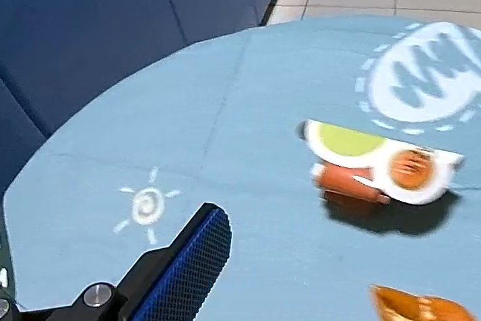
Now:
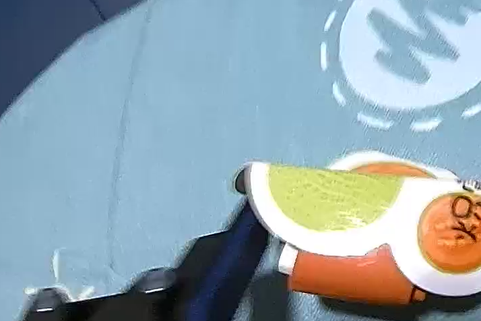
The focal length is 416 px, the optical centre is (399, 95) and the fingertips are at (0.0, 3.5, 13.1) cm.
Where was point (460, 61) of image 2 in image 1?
[444, 99]
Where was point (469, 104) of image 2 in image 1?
[443, 124]
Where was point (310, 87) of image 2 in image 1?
[346, 99]
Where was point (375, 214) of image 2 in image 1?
[368, 151]
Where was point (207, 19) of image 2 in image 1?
[287, 51]
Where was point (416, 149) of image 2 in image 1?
[403, 139]
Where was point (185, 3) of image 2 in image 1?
[272, 38]
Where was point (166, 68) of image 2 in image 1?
[256, 73]
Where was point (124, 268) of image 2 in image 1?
[205, 180]
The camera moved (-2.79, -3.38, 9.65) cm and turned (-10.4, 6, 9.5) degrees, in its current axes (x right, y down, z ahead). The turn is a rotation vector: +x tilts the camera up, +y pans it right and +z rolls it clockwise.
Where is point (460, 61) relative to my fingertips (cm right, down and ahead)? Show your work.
Same point in image 1: (444, 99)
Lens distortion: small
Without the rotation = (444, 99) rotated by (10.4, -6, -9.5) degrees = (394, 19)
Disparity in x = 394 - 460 = -66 px
Pixels from centre = 394 - 399 = -5 px
Depth = (focal length × move right - pixels from centre × move ahead) / disparity = (416 × (-2.79) - (-5) × 9.65) / (-66) = (-1160.64 - (-48.25)) / (-66) = -1112.39 / (-66) = 16.9 cm
Right of the camera = (x - centre x) × depth / focal length = (460 - 399) × 16.9 / 416 = 2.5 cm
Down from the camera = (y - centre y) × depth / focal length = (61 - 95) × 16.9 / 416 = -1.4 cm
Offset = (right, down, depth) - fingertips = (2.5, -1.4, 16.9) - (0.0, 3.5, 13.1) = (2.5, -4.9, 3.8) cm
Is that point where the fingertips would close? no
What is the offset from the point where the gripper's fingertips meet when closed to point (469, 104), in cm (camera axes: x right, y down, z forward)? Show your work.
Same point in image 1: (443, 124)
Lens distortion: small
Without the rotation = (443, 124) rotated by (10.4, -6, -9.5) degrees = (397, 45)
Disparity in x = 397 - 469 = -72 px
Pixels from centre = 397 - 399 = -2 px
Depth = (focal length × move right - pixels from centre × move ahead) / disparity = (416 × (-2.79) - (-2) × 9.65) / (-72) = (-1160.64 - (-19.3)) / (-72) = -1141.34 / (-72) = 15.9 cm
Right of the camera = (x - centre x) × depth / focal length = (469 - 399) × 15.9 / 416 = 2.7 cm
Down from the camera = (y - centre y) × depth / focal length = (104 - 95) × 15.9 / 416 = 0.3 cm
Offset = (right, down, depth) - fingertips = (2.7, 0.3, 15.9) - (0.0, 3.5, 13.1) = (2.7, -3.2, 2.8) cm
Is that point where the fingertips would close? no
